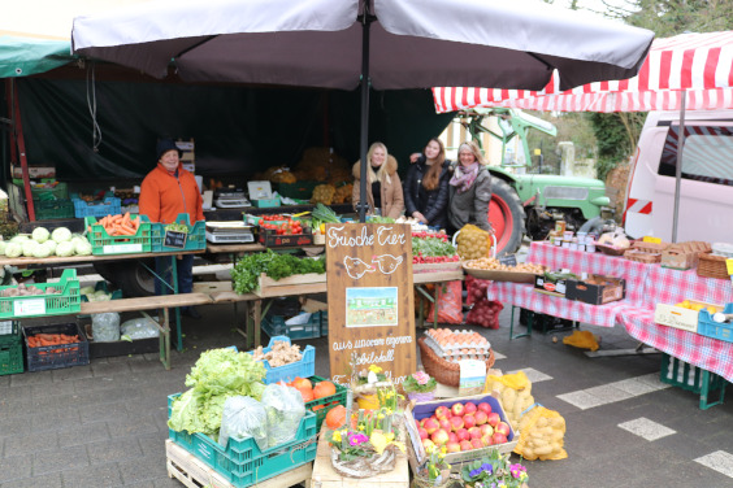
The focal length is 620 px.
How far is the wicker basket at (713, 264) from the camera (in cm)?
539.8
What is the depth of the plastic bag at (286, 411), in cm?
346.5
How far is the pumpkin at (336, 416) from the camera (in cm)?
376.2
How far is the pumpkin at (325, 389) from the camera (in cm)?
393.9
